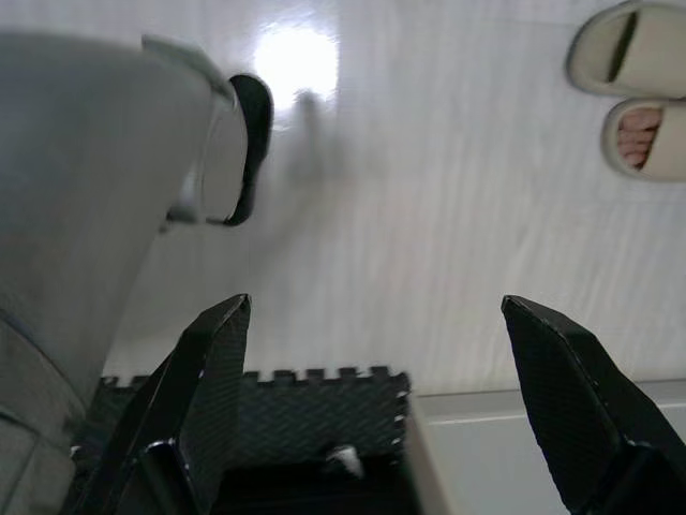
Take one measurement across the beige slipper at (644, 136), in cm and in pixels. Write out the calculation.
True size ≈ 10.2 cm
Edge pixels: (644, 100), (644, 177)
Apparent size = 177 - 100 = 77 px
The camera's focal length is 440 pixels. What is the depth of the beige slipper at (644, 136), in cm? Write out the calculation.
Distance from the camera = focal length · true size / apparent size = 440 · 10.2 / 77 = 58.3 cm
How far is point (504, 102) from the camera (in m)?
0.583
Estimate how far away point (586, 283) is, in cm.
69.9
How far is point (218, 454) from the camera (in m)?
0.080
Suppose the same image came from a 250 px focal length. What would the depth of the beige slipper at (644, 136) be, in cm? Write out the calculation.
Distance from the camera = focal length · true size / apparent size = 250 · 10.2 / 77 = 33.1 cm
